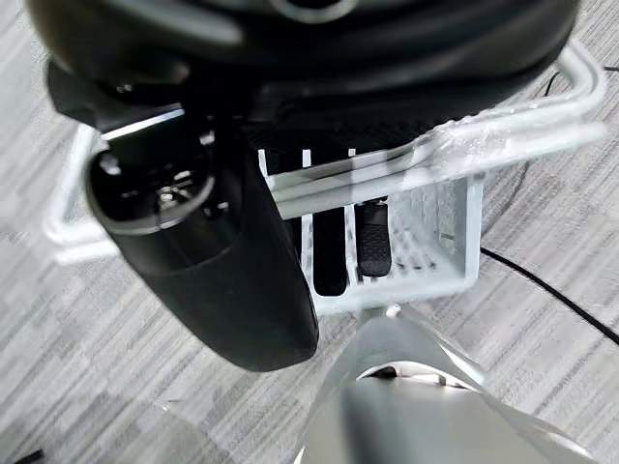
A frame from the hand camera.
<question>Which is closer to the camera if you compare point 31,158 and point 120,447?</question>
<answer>point 120,447</answer>
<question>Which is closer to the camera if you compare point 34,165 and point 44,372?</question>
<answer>point 44,372</answer>
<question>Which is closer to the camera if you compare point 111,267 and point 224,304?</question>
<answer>point 224,304</answer>
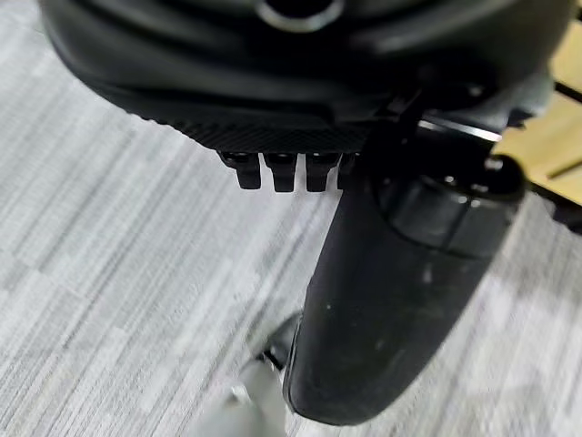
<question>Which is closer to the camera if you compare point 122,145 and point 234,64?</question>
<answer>point 234,64</answer>
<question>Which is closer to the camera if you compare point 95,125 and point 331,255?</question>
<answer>point 331,255</answer>
